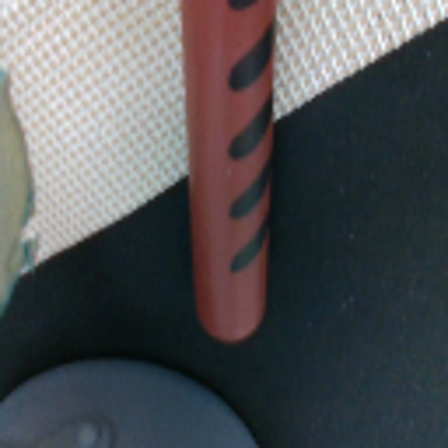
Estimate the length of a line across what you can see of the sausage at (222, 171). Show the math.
Actual size ≈ 1.7 cm
Endpoints: (190, 171), (271, 171)
Size in pixels = 271 − 190 = 81 px
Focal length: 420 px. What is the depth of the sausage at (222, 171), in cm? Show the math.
Distance from the camera = focal length × actual size ÷ size in pixels = 420 × 1.7 ÷ 81 = 8.8 cm
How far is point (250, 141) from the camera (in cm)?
8.6
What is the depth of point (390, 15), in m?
0.094
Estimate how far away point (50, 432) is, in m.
0.124
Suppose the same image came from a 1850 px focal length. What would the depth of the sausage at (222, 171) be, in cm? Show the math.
Distance from the camera = focal length × actual size ÷ size in pixels = 1850 × 1.7 ÷ 81 = 38.8 cm
